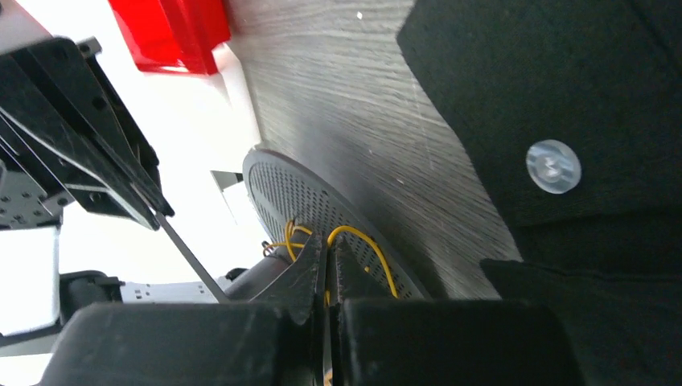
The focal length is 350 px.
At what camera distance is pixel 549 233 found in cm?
8.0

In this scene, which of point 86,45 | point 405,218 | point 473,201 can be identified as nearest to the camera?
point 473,201

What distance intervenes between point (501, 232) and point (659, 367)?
0.045 metres

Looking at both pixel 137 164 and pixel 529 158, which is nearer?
pixel 529 158

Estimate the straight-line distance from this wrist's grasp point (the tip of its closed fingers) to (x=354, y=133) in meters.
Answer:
0.051

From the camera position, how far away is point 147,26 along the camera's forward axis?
0.298 metres

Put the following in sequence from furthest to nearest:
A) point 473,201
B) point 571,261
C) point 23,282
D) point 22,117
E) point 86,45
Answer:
point 23,282, point 86,45, point 22,117, point 473,201, point 571,261

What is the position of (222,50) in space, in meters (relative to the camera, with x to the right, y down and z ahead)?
(-0.101, -0.130, 0.306)

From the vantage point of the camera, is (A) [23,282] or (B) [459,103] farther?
(A) [23,282]

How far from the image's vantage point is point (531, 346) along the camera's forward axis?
32mm

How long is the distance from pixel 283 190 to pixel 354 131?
8.0 cm

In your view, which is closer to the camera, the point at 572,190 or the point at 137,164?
the point at 572,190

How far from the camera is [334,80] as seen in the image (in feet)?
0.515

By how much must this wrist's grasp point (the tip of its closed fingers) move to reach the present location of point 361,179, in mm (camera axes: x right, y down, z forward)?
(16, -27, 32)

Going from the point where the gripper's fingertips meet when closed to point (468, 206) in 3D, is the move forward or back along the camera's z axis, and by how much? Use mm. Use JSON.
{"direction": "back", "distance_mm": 39}

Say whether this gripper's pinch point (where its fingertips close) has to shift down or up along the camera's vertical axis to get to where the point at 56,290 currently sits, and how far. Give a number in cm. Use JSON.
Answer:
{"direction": "down", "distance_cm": 9.6}

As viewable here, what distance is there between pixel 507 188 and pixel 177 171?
2.836ft

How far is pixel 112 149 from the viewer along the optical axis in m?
0.202

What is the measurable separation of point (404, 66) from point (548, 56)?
51 millimetres

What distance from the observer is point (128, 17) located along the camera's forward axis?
0.304 m

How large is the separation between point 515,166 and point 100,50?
0.264 m

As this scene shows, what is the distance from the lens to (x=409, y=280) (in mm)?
160

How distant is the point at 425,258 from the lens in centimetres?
15.6

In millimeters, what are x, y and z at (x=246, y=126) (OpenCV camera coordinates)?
(-92, -72, 353)

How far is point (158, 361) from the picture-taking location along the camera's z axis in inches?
1.22

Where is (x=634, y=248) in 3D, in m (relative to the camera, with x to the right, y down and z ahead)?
(0.054, 0.009, 0.063)

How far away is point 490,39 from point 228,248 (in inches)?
39.29
